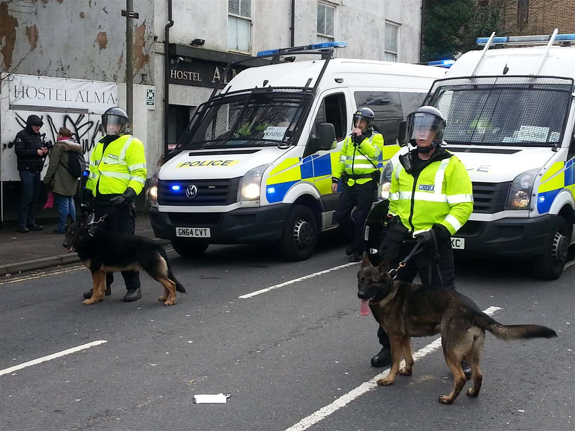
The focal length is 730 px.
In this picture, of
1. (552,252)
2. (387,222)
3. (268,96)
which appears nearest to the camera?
(387,222)

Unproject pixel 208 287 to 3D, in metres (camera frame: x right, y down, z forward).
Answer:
(-0.93, 0.84, 8.59)

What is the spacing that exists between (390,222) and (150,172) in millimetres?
11067

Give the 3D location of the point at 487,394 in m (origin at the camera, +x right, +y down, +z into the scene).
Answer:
(1.39, 1.25, 5.09)

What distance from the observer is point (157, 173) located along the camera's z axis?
10.1 meters

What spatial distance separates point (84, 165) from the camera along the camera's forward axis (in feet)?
42.5

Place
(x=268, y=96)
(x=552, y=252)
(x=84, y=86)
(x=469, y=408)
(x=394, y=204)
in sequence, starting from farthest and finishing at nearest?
(x=84, y=86) → (x=268, y=96) → (x=552, y=252) → (x=394, y=204) → (x=469, y=408)

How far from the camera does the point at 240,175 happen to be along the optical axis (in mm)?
9320

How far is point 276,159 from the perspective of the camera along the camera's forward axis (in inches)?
377

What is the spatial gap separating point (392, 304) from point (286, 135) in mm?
5270

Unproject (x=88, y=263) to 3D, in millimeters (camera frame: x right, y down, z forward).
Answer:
(-2080, 506, 7637)

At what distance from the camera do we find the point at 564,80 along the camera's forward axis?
30.5 feet

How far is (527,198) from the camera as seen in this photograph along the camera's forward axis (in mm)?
8125

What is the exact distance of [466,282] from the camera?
8602 millimetres

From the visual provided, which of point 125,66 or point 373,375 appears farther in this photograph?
point 125,66

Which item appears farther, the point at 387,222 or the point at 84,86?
the point at 84,86

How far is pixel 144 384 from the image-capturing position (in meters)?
5.26

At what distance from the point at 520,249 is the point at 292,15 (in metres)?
13.2

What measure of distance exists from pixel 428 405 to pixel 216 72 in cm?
1396

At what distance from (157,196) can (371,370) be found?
5119 millimetres

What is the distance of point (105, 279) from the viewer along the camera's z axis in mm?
7945

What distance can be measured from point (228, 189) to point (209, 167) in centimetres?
47

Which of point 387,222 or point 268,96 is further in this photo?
point 268,96
